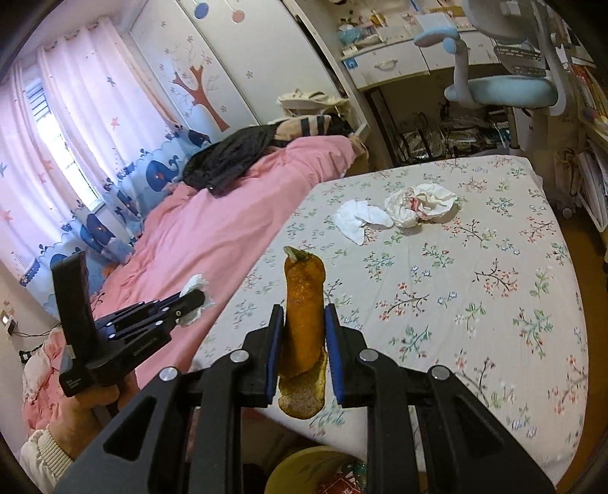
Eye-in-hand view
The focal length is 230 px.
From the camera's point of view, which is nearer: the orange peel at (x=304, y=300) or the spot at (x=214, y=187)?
The orange peel at (x=304, y=300) sits closer.
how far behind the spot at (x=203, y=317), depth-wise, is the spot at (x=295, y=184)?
Roughly 9.7 in farther from the camera.
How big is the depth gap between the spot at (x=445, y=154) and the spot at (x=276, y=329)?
by 43.5 in
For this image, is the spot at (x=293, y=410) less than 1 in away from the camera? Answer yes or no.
No.
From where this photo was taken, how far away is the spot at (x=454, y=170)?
14.2 in, roughly.
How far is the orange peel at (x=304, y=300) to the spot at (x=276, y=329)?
0.8 in or so.
